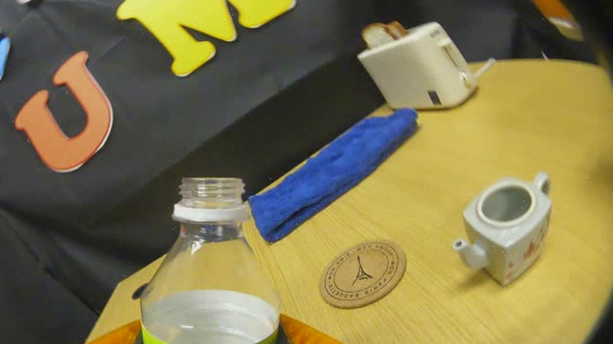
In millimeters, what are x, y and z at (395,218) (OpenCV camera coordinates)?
(108, 58, 330)

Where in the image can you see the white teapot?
(504, 228)

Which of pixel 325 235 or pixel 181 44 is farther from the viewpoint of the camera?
pixel 181 44

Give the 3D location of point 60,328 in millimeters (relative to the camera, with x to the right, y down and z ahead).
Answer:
(-572, 448, 413)

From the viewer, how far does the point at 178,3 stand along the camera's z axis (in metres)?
0.491

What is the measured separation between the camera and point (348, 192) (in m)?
0.438

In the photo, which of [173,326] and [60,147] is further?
[60,147]

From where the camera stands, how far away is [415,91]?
1.644ft

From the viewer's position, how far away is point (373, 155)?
0.463m

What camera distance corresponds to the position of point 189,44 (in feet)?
1.698

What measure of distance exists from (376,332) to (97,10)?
2.703 ft

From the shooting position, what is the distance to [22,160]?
45.9cm

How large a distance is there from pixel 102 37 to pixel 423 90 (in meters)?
0.680

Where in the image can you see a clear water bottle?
[210, 269]

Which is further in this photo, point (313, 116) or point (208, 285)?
point (313, 116)

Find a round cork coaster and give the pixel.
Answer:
[362, 273]

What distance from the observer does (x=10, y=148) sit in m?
0.445

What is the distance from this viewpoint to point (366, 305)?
23.1cm

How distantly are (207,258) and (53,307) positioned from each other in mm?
752

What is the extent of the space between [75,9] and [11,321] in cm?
92.2
